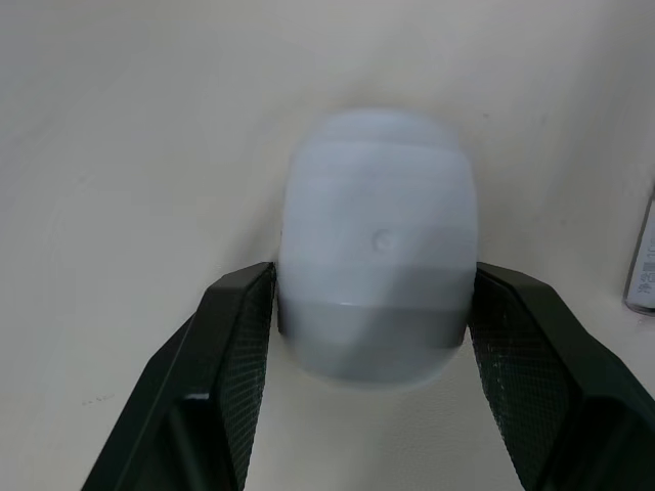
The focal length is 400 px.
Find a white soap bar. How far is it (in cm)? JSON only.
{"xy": [379, 250], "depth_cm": 8.1}
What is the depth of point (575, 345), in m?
0.062
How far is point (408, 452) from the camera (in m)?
0.089
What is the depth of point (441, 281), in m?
0.082
